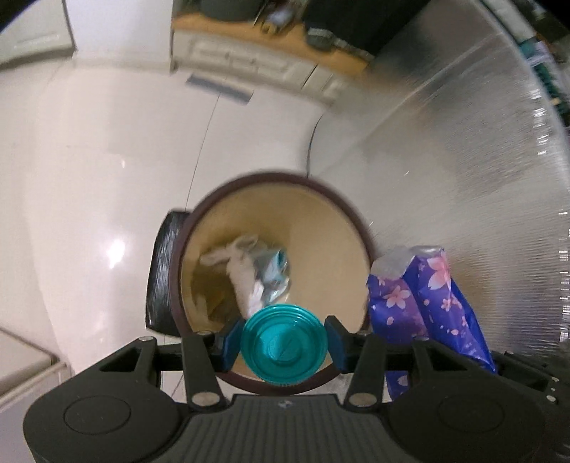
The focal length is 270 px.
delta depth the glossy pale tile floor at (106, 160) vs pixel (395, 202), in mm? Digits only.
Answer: 225
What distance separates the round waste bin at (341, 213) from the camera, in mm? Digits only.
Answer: 315
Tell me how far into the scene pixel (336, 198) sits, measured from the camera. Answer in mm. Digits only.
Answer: 306
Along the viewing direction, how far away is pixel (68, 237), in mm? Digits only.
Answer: 577
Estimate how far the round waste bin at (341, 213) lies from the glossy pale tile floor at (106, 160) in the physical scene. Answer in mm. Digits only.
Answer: 729
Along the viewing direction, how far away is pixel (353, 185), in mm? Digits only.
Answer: 544
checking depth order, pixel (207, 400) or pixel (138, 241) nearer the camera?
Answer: pixel (207, 400)
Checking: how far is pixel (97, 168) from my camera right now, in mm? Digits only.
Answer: 621
